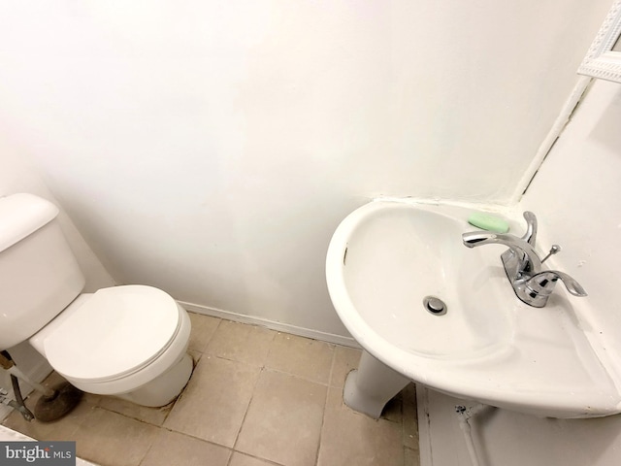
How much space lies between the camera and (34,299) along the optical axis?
2.96 ft

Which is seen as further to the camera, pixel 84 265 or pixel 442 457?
pixel 84 265

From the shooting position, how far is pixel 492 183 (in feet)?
2.34

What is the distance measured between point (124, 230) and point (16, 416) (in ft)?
2.81

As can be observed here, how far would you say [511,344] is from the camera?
0.47 m

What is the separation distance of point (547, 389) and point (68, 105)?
1.37 m

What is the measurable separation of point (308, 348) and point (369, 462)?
0.49 meters

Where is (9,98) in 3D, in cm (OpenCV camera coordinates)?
(-99, -44, 88)

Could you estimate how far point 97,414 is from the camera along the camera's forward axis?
1.11 m

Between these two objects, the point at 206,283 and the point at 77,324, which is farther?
the point at 206,283

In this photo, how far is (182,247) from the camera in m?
1.16

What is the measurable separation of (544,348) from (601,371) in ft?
0.24

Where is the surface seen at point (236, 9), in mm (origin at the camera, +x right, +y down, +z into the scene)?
(-167, -504, 602)

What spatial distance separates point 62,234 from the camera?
990mm

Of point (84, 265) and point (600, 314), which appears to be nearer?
point (600, 314)

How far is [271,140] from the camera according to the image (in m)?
0.78

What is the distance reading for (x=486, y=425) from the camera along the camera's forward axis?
2.27 ft

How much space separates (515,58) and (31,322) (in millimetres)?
1560

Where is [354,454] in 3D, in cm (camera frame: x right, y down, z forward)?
(16, 82, 99)

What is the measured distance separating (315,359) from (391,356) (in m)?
0.94

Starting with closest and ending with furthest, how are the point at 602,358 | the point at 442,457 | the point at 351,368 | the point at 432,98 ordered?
the point at 602,358
the point at 432,98
the point at 442,457
the point at 351,368

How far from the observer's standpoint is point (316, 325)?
4.22 ft

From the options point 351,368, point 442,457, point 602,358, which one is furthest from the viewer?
point 351,368
